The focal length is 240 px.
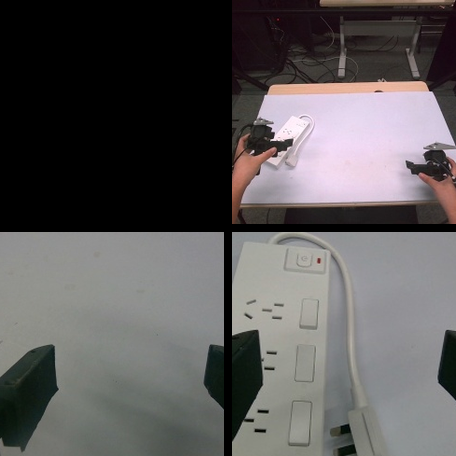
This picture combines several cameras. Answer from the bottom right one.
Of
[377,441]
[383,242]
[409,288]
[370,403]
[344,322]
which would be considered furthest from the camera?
[383,242]

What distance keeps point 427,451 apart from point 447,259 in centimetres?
21.6

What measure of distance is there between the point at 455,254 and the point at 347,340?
19.1 centimetres

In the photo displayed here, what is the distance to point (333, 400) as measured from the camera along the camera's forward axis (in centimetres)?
19.6

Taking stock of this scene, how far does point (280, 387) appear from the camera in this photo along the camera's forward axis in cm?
17.0

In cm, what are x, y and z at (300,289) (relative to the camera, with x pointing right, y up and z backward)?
(-3.9, 4.9, -20.8)

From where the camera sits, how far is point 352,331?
20.5 centimetres

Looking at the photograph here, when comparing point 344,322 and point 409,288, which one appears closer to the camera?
point 344,322

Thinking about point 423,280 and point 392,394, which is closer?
point 392,394

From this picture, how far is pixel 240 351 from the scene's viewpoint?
0.272ft

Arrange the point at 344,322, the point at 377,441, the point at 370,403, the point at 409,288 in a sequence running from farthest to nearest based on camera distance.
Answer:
1. the point at 409,288
2. the point at 344,322
3. the point at 370,403
4. the point at 377,441

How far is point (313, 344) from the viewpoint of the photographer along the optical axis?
0.19 m

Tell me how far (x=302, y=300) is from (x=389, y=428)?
0.423ft

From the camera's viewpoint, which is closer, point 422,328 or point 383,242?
point 422,328

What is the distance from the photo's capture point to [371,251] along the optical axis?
272 millimetres

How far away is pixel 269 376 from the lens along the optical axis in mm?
172

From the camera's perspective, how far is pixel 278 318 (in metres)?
0.19

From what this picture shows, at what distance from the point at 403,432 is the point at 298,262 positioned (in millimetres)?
174

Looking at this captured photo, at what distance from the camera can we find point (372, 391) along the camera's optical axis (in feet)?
0.67

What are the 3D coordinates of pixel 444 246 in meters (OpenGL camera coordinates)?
(0.124, 0.120, -0.293)

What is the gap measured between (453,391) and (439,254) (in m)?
0.24

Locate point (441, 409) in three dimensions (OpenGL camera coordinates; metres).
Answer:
(0.084, -0.057, -0.207)

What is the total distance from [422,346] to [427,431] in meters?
0.08
